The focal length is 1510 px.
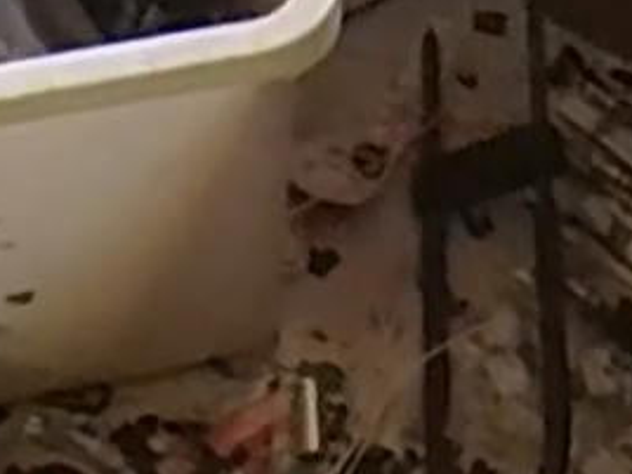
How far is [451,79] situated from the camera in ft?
3.219

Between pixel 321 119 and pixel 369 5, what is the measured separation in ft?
0.385

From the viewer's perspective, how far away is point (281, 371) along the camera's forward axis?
87.1 cm

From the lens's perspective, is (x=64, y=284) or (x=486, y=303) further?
(x=486, y=303)

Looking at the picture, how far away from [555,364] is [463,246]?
0.130 metres

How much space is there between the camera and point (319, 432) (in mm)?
841

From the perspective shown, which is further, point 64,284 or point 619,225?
point 619,225

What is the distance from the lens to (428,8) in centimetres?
101.1

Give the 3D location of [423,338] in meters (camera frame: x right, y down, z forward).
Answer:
(0.062, 0.059, 0.879)

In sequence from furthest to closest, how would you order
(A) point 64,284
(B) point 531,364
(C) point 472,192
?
(C) point 472,192
(B) point 531,364
(A) point 64,284

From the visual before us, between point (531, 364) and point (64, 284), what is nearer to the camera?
point (64, 284)

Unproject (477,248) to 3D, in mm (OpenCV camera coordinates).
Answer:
(98, 7, 913)

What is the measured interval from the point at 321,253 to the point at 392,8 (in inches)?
7.98

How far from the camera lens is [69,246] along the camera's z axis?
0.714 metres

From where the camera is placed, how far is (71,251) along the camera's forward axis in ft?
2.356

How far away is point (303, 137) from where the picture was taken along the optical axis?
3.069 ft

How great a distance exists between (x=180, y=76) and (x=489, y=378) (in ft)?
1.025

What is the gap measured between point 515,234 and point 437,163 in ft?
0.218

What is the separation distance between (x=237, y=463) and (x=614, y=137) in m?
0.302

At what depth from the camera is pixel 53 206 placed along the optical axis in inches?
26.70

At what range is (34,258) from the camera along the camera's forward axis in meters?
0.712

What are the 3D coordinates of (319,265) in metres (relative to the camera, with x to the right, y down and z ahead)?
(0.002, 0.017, 0.906)

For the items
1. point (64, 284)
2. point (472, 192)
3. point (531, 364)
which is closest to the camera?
point (64, 284)
